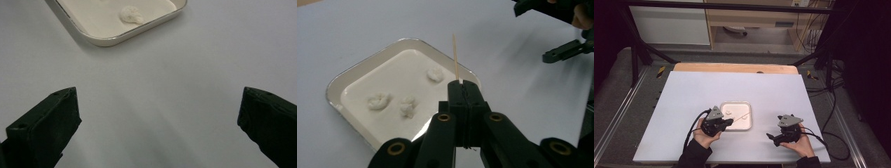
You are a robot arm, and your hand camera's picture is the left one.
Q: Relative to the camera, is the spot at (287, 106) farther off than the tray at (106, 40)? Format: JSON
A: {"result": false}
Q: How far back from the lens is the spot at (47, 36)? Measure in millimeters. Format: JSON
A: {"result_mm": 174}
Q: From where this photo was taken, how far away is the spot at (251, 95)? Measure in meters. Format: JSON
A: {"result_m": 0.078}
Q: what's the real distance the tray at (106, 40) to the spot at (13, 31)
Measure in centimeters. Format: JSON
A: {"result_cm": 10.2}
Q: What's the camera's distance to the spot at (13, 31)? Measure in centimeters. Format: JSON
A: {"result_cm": 17.0}
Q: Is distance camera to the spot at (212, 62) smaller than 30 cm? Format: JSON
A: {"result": true}
